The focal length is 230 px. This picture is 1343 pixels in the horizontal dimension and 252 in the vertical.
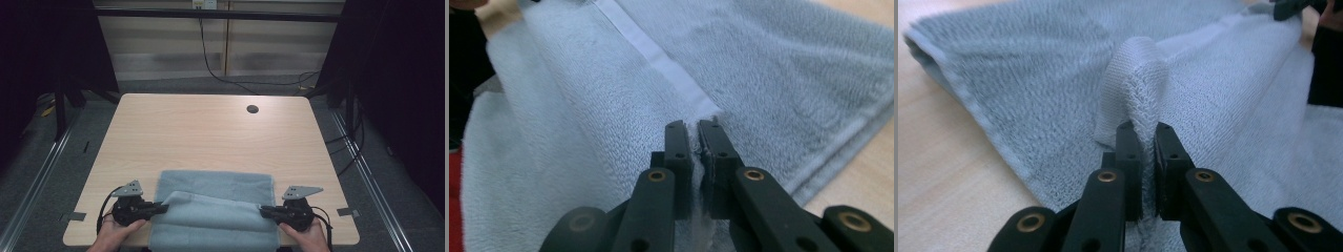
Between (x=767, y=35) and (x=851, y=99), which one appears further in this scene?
(x=767, y=35)

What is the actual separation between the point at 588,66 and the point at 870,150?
183 millimetres

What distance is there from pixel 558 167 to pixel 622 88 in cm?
6.7

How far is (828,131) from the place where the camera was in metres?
0.11

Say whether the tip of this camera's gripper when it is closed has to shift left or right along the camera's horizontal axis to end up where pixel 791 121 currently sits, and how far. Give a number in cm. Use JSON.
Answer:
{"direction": "right", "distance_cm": 5.5}

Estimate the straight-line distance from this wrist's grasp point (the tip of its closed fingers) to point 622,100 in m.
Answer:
0.06

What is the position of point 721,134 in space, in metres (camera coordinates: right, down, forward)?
(0.020, 0.003, 0.092)

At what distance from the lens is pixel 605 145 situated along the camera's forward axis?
0.13 m

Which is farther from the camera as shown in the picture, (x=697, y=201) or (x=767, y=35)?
(x=767, y=35)

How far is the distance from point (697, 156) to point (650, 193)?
34 millimetres

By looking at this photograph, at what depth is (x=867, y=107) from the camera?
0.12 m

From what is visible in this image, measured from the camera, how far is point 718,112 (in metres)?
0.12

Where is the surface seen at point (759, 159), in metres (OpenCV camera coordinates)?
(0.043, 0.017, 0.111)

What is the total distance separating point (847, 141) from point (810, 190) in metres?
0.03

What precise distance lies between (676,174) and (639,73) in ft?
0.35

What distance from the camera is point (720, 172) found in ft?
0.26

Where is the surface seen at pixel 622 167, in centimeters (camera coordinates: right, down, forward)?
(-2.4, 2.1, 11.3)

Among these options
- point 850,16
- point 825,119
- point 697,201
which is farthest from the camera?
point 850,16

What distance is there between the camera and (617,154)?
11.9cm

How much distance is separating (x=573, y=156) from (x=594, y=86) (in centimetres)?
5.1

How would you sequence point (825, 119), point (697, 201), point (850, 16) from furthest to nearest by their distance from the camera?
1. point (850, 16)
2. point (825, 119)
3. point (697, 201)

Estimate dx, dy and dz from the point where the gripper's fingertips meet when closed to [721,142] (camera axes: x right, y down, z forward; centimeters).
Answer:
(1.0, 0.0, -2.6)

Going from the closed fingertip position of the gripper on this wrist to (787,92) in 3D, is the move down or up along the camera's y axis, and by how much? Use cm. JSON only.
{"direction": "up", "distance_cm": 2.7}

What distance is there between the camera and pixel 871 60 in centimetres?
13.2

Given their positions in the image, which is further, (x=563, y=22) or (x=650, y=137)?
(x=563, y=22)

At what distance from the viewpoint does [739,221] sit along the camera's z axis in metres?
0.07

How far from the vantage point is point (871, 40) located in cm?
13.9
